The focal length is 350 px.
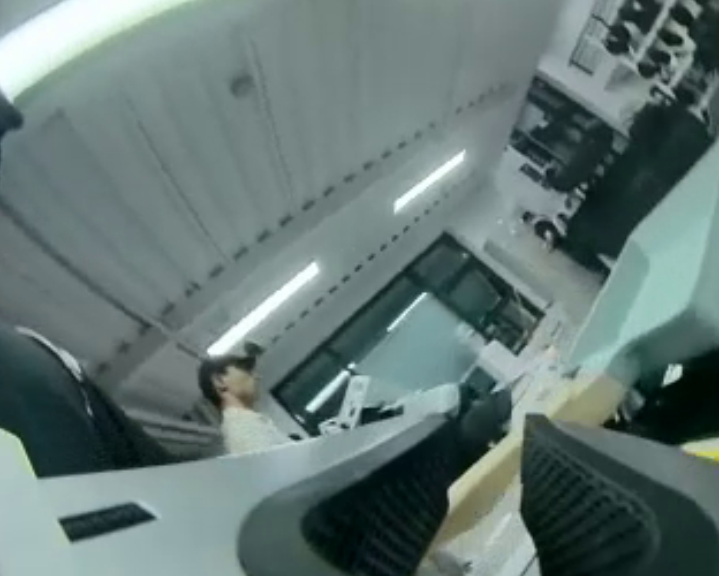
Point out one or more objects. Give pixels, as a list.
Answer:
- handle (563, 408)
- pan (678, 249)

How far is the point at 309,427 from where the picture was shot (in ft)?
14.92

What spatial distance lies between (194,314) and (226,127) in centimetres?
145.8

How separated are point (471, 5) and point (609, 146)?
2.44 metres

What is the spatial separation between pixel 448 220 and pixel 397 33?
3.01 metres

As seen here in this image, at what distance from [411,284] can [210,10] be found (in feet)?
13.34

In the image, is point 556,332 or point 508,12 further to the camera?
point 556,332

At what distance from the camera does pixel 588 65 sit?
509.3 cm

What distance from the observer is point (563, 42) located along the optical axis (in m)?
5.16

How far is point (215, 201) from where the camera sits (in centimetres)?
242.9

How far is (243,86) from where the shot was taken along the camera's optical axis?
192.4cm

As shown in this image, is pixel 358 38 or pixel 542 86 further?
pixel 542 86

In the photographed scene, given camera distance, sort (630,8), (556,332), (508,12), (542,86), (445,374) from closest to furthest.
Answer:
1. (630,8)
2. (508,12)
3. (556,332)
4. (445,374)
5. (542,86)

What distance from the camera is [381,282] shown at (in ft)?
15.77

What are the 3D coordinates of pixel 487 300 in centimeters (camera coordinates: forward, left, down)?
(467.4, -175.8, 20.4)

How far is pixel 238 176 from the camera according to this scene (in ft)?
7.91

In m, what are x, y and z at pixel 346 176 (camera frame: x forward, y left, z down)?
(3.270, 0.151, -1.035)

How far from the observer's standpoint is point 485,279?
15.619 feet
